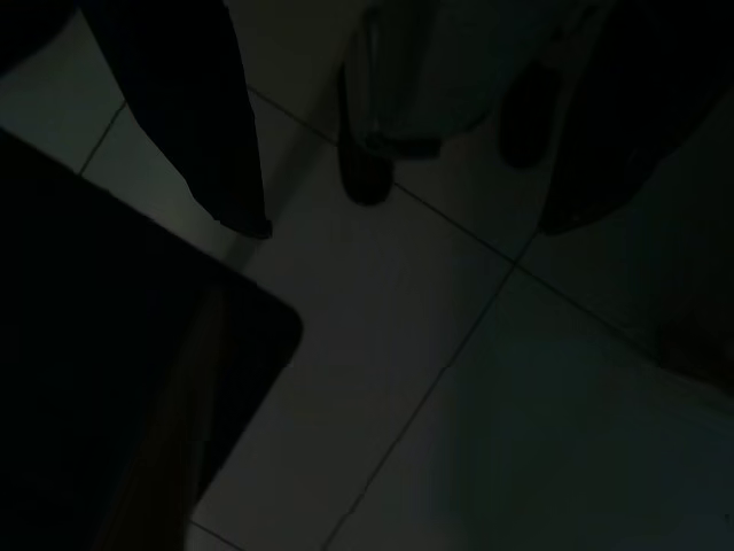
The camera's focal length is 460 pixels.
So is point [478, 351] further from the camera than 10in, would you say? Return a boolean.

True

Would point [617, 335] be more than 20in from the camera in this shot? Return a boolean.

True

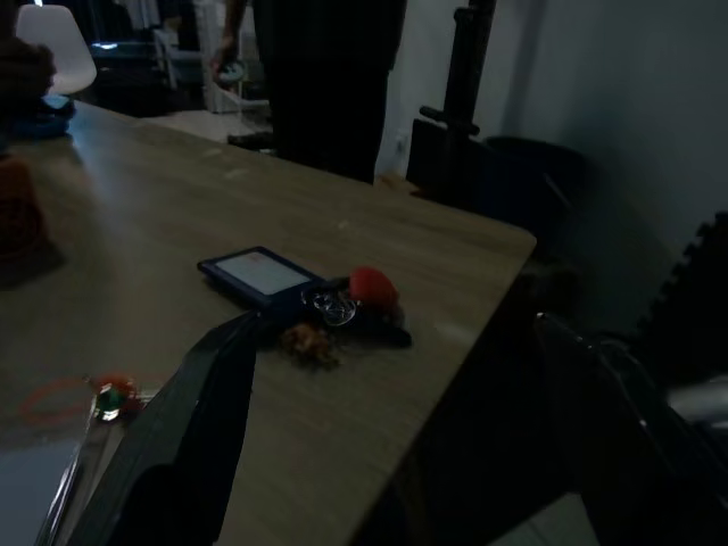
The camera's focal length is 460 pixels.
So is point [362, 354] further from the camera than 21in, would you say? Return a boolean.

False

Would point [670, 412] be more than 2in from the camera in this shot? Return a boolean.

True

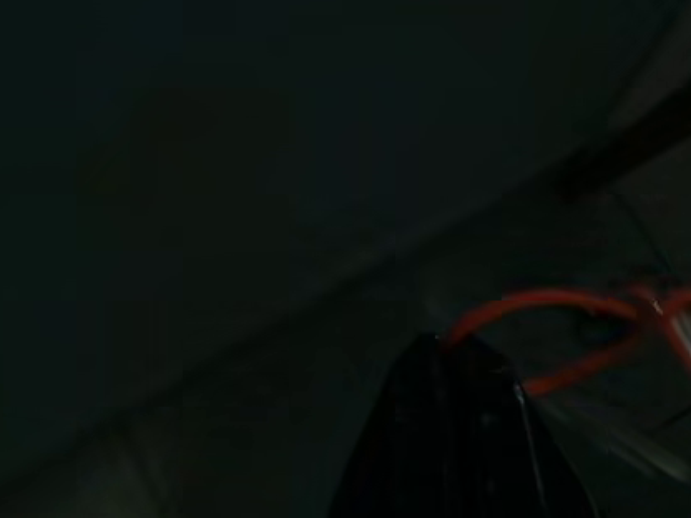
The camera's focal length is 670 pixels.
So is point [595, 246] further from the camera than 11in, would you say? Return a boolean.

True

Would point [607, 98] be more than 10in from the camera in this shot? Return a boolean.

True

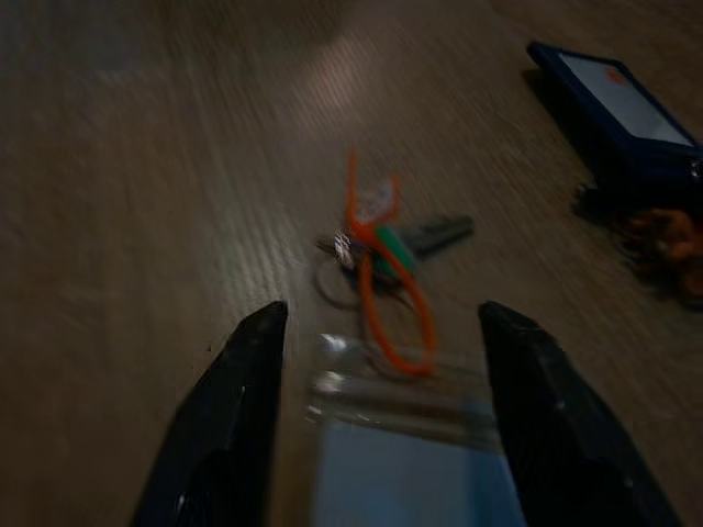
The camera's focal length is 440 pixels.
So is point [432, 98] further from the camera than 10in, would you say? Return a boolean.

False

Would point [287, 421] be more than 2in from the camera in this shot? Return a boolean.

True

